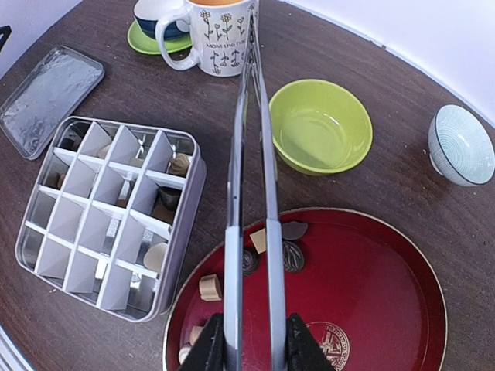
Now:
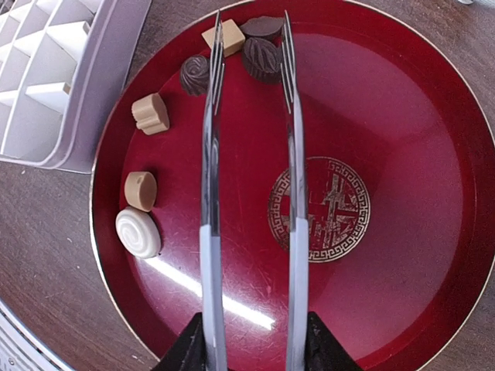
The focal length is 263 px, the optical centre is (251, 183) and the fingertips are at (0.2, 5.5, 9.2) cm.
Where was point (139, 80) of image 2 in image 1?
[206, 264]
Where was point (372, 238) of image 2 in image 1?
[349, 368]
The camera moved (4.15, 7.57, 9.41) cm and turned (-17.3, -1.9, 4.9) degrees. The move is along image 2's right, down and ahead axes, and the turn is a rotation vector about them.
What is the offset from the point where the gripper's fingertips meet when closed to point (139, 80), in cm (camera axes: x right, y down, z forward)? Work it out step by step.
In image 1: (206, 264)
Lens distortion: too large to triangulate
Depth by eye ≈ 15.5 cm
Right of the camera ≈ -7.4 cm
Down from the camera ≈ -6.8 cm
Offset = (right, down, depth) − fingertips = (-7.4, -6.8, 15.5) − (0.2, 5.5, 9.2) = (-7.6, -12.3, 6.3) cm
Is that point where the fingertips would close? no
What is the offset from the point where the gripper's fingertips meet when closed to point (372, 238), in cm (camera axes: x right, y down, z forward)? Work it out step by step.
In image 1: (349, 368)
Lens distortion: too large to triangulate
Depth by eye ≈ 16.6 cm
Right of the camera ≈ 8.4 cm
Down from the camera ≈ 3.8 cm
Offset = (right, down, depth) − fingertips = (8.4, 3.8, 16.6) − (0.2, 5.5, 9.2) = (8.2, -1.7, 7.4) cm
Is that point where the fingertips would close? no
